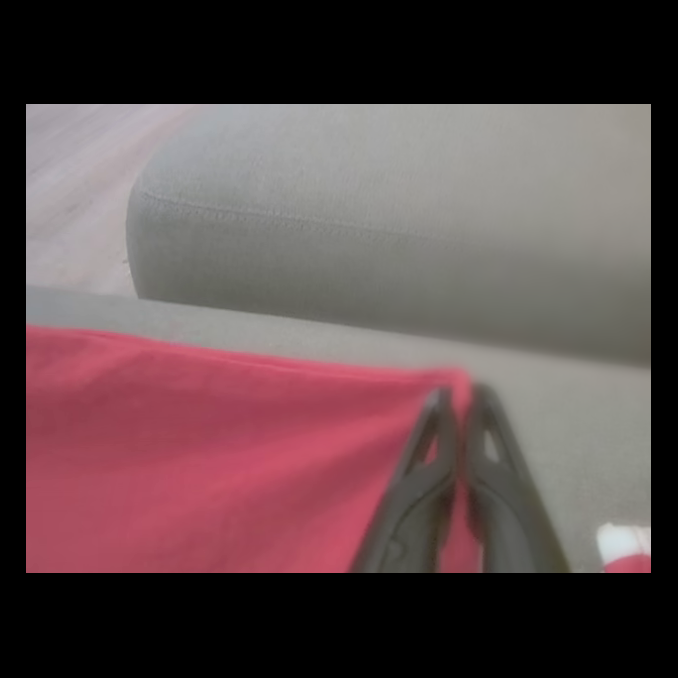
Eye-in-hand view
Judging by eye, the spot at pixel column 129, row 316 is 32 cm from the camera.
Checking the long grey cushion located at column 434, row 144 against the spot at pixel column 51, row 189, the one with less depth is the long grey cushion located at column 434, row 144.
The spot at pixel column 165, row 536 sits 16 cm from the camera.
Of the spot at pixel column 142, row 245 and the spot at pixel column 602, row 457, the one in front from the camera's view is the spot at pixel column 602, row 457.
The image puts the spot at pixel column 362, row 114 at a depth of 49 cm.
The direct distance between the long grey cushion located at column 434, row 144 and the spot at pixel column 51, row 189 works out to 106 cm.
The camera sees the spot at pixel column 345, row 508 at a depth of 14 cm.
